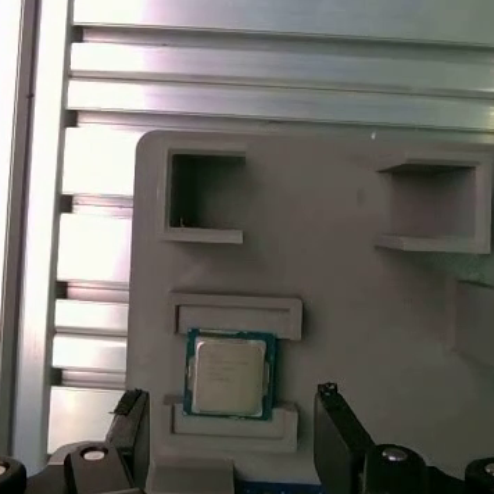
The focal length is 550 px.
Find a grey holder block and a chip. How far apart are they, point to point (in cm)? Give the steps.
Grey holder block: at (196, 311), depth ≈ 23.6 cm
Chip: at (231, 367), depth ≈ 23.0 cm
Difference across the image ≈ 2.6 cm
Depth difference = 23.6 - 23.0 = 0.6 cm
Straight-line distance = sqrt(difference across the image^2 + depth difference^2) = sqrt(2.6^2 + 0.6^2) = 2.7 cm
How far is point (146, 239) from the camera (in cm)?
24.7
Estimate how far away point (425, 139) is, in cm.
25.4
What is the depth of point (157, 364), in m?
0.244
